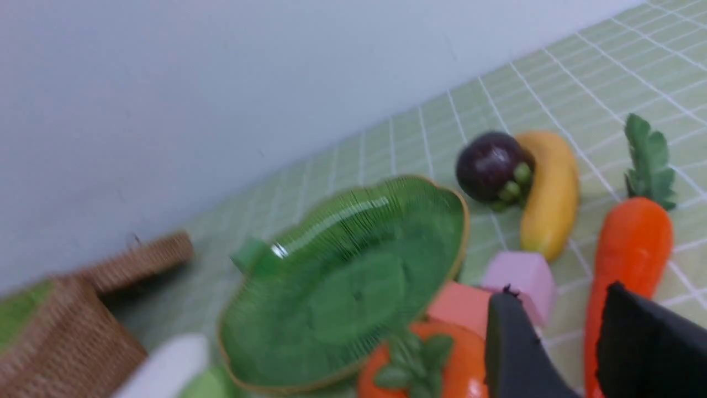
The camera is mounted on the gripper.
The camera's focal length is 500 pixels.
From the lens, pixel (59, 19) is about 27.9 inches away.
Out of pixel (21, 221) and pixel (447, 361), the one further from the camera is pixel (21, 221).
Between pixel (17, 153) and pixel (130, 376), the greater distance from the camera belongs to pixel (17, 153).
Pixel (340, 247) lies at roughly 21.0 inches from the camera.
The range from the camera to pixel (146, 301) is 27.2 inches.
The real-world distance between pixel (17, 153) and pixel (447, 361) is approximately 33.2 inches.
